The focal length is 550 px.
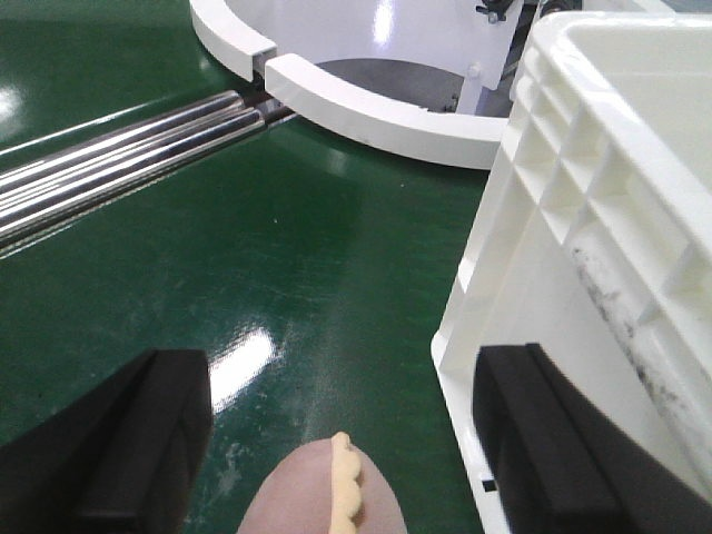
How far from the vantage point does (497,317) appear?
0.959 feet

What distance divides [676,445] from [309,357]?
239mm

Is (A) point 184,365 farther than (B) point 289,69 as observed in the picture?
No

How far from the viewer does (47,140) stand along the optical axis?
50.7 centimetres

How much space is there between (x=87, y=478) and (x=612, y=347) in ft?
0.564

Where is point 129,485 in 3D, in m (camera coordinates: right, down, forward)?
(-0.029, 0.033, 0.076)

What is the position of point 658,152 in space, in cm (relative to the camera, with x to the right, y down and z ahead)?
(8.9, -2.6, 15.7)

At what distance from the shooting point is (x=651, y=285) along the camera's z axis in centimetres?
15.6

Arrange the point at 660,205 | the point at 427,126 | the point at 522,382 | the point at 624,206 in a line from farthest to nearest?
the point at 427,126 → the point at 624,206 → the point at 660,205 → the point at 522,382

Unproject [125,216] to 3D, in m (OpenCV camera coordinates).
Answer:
(-0.176, -0.023, 0.445)

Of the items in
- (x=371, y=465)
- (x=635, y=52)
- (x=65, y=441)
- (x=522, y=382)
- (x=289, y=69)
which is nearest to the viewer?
(x=65, y=441)

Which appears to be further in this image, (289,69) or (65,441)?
(289,69)

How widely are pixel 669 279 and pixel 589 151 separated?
0.178 feet

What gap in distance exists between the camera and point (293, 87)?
53.0cm

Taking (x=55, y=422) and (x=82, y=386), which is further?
(x=82, y=386)

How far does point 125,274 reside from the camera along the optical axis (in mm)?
403

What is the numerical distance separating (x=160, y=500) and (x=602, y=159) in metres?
0.154

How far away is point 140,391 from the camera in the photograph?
0.314 ft

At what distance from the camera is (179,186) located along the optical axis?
47.5 centimetres

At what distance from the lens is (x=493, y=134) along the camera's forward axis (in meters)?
0.485

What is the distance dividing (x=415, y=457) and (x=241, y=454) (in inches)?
3.95

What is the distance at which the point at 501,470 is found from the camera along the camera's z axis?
0.096 metres

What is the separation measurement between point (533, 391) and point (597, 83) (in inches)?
5.04
